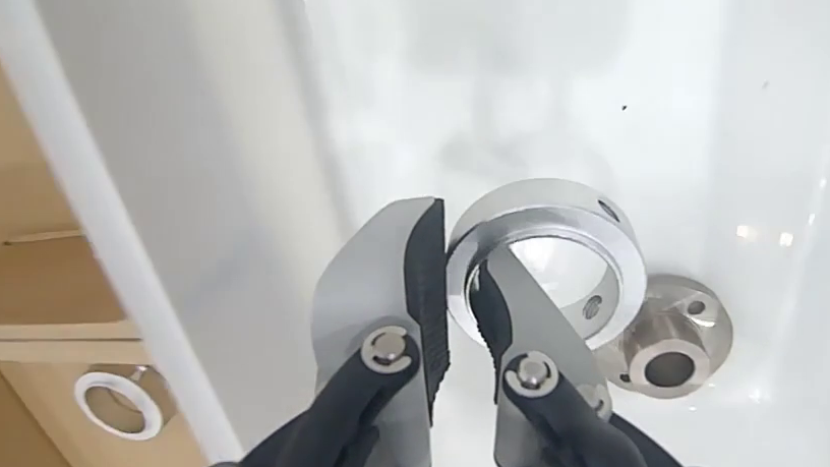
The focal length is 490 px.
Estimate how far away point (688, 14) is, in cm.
14.7
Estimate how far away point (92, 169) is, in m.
0.089
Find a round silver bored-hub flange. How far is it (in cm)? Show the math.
Position in the image: (677, 341)
Opposite edges: (634, 389), (708, 289)
Size in the image = sqrt((708 - 634)^2 + (389 - 289)^2) = 124 px
Actual size: about 4.8 cm
Depth = focal length * actual size / size in the image = 490 * 4.8 / 124 = 19.0 cm
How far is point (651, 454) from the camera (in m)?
0.080
